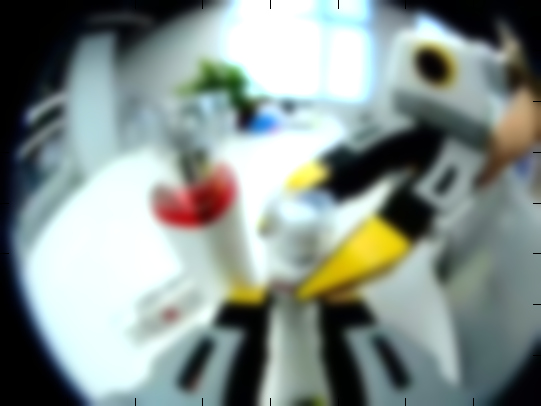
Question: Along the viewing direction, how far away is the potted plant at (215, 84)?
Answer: Approximately 59 cm.

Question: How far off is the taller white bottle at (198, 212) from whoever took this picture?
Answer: Its depth is about 6 cm.

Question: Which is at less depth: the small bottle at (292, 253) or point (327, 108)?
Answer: The small bottle at (292, 253), it seems.

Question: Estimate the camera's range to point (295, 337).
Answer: About 12 cm from the camera.

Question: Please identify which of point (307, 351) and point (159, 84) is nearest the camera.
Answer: Point (307, 351) is nearer.

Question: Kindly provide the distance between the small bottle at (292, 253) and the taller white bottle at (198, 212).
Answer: Close to 4 cm.

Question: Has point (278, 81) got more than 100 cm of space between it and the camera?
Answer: Yes

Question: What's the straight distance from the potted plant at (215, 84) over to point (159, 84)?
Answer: 204 cm

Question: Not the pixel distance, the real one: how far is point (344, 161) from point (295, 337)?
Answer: roughly 14 cm

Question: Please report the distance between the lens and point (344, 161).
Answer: The depth is 9 cm.

